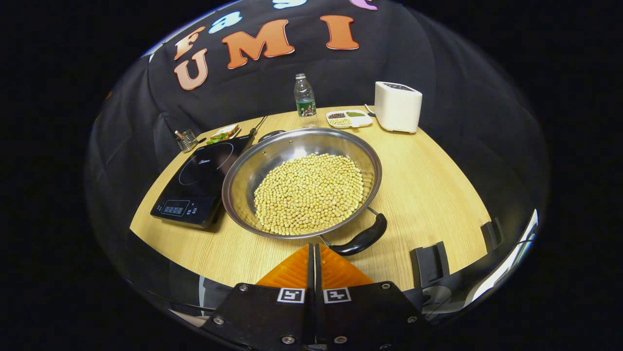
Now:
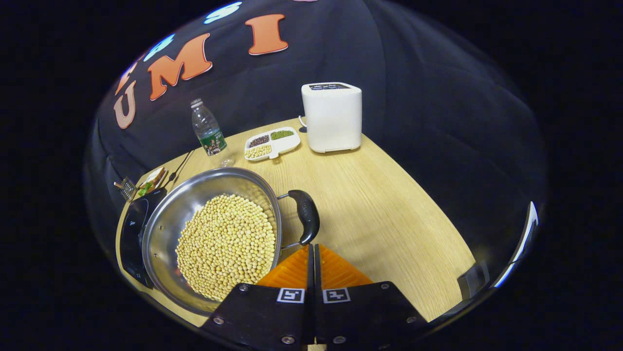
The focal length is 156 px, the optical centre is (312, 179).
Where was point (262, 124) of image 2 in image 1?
[333, 105]
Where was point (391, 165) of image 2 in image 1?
[434, 147]
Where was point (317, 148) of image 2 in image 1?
[387, 127]
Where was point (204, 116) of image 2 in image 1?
[306, 87]
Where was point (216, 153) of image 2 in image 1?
[308, 116]
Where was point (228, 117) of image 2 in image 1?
hidden
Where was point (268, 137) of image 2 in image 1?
[344, 114]
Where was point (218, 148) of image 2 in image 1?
[312, 113]
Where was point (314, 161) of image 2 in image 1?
[384, 135]
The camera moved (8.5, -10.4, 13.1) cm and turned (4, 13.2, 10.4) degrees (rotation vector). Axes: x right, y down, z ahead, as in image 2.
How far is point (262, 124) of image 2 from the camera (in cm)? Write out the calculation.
In image 1: (333, 105)
Lens distortion: too large to triangulate
Depth by eye ≈ 66.2 cm
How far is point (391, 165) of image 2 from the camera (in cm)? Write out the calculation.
In image 1: (434, 147)
Lens distortion: too large to triangulate
Depth by eye ≈ 29.9 cm
